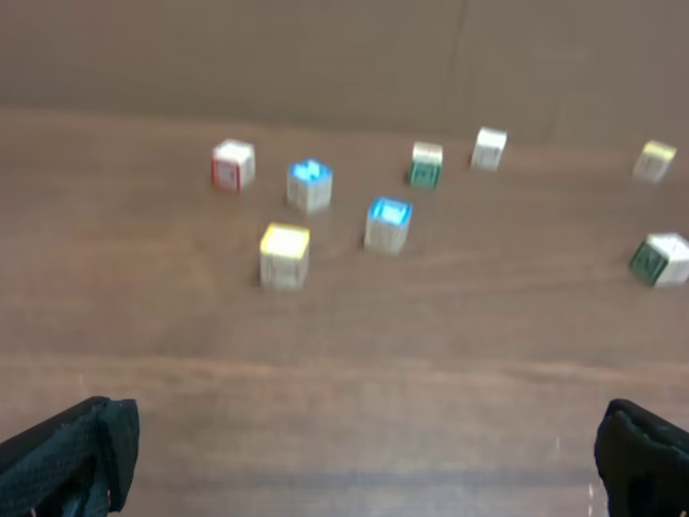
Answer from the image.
range to the spot at (329,240) ... 389 millimetres.
the spot at (498,484) depth estimate ... 232 millimetres.
distance to the spot at (564,112) minus distance to the spot at (88,395) ... 343 millimetres.
farther item, the spot at (369,411) vs the spot at (270,231) ... The spot at (270,231).
depth to the spot at (226,84) ... 569 millimetres.
